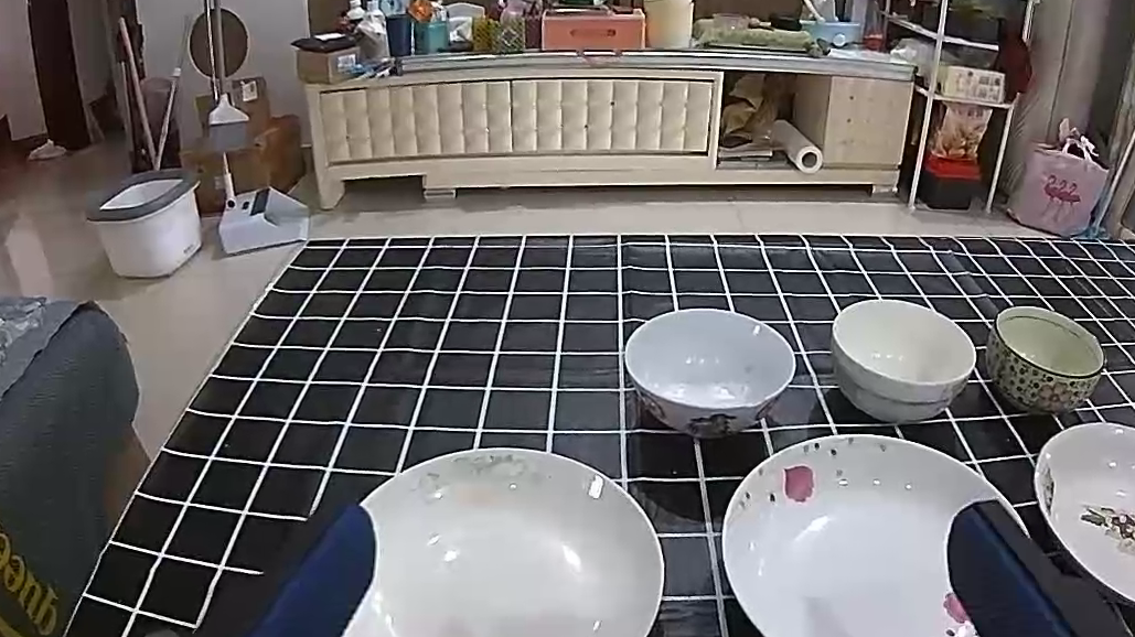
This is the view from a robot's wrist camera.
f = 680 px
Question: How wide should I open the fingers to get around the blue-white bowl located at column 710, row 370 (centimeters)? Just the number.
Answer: 11.3

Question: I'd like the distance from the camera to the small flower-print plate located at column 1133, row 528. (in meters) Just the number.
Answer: 0.361

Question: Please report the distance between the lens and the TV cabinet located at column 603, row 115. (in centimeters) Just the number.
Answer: 173.8

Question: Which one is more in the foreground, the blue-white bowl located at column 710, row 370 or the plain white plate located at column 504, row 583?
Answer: plain white plate

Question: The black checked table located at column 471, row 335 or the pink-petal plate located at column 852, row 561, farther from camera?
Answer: black checked table

